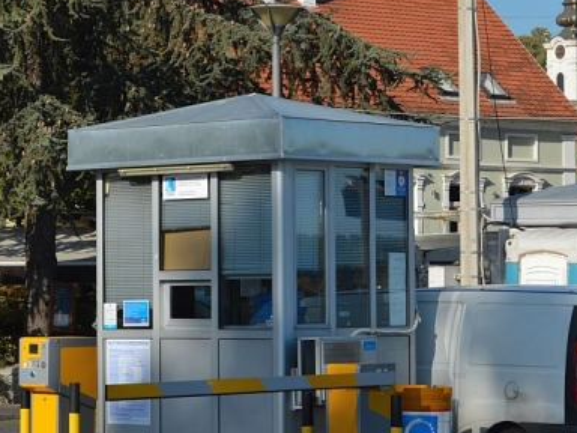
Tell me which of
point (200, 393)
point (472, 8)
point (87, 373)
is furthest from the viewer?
point (472, 8)

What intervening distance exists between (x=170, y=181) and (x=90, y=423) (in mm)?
2287

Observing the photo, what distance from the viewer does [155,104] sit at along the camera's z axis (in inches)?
1042

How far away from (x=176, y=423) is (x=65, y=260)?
16.6 metres

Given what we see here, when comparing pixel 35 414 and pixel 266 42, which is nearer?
pixel 35 414

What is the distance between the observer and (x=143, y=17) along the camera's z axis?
26502 millimetres

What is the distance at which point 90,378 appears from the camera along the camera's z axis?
15.5 metres

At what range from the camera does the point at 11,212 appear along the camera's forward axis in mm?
25616

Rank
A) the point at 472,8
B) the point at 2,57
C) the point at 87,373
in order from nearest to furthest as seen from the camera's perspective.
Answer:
the point at 87,373 < the point at 472,8 < the point at 2,57

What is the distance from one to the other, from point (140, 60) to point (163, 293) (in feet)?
42.9

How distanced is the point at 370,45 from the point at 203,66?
2.71 meters

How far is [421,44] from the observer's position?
69.5m

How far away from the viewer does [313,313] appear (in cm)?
1417

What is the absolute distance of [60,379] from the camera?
49.9 ft

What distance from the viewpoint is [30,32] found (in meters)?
25.1

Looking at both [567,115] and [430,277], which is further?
[567,115]

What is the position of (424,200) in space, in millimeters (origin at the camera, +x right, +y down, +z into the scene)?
(5619, -648, 70737)

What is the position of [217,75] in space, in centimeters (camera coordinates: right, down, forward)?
(-112, -220, 2691)

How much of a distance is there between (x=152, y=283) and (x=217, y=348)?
0.95 metres

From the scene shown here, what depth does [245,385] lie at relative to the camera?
1306 cm

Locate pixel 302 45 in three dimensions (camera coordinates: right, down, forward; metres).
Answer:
(0.23, -2.73, 27.44)

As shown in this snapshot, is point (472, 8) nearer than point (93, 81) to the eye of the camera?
Yes

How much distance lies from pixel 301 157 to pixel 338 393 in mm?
2015
